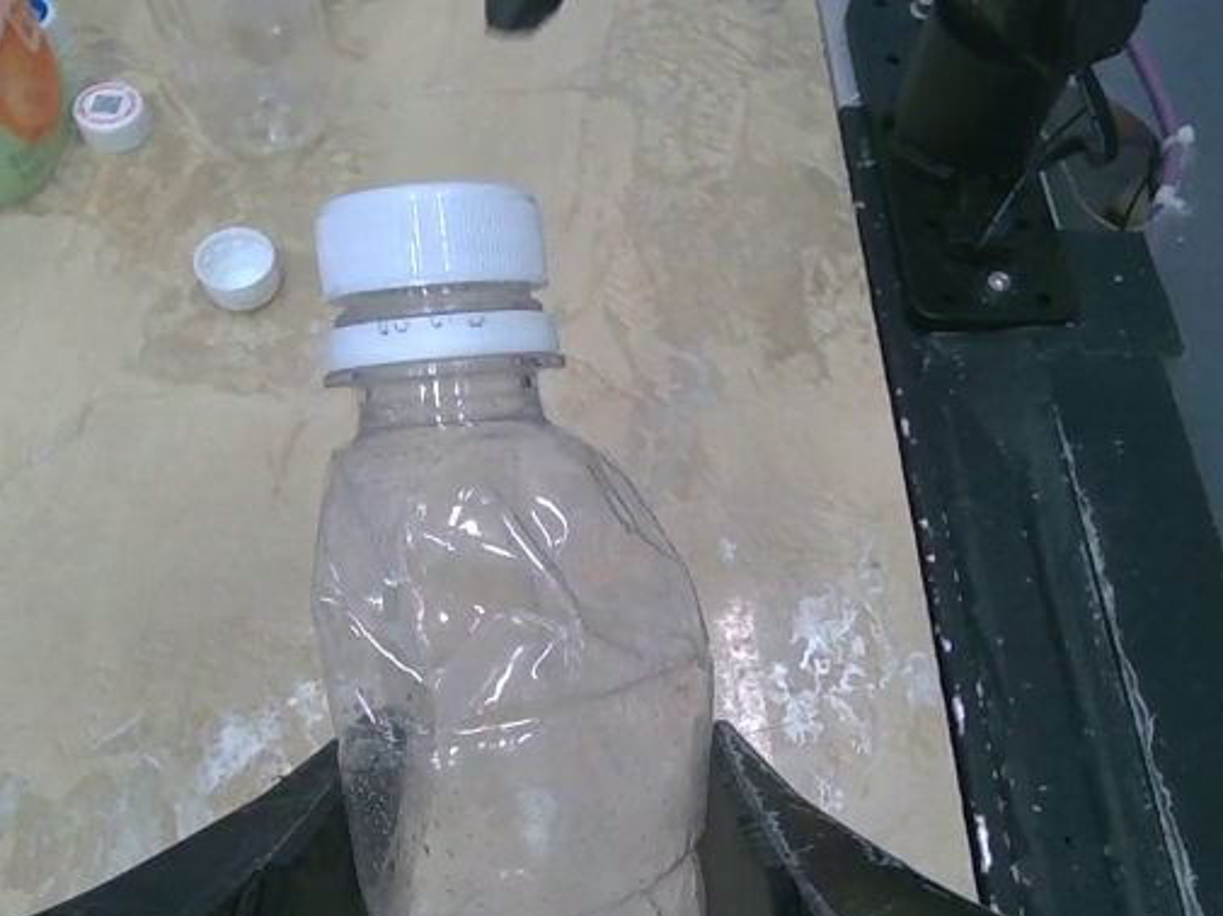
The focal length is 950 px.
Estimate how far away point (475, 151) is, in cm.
41.7
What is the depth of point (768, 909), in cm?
8.2
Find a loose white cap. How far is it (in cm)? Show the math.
Location: (238, 265)
Opposite edges: (192, 268), (279, 268)
Size in the image = 279 − 192 = 87 px
Real size ≈ 3.4 cm
Distance = focal length × real size ÷ size in the image = 950 × 3.4 ÷ 87 = 37.1 cm
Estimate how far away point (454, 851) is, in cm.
10.6
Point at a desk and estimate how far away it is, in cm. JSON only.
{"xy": [52, 609], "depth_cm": 32.1}
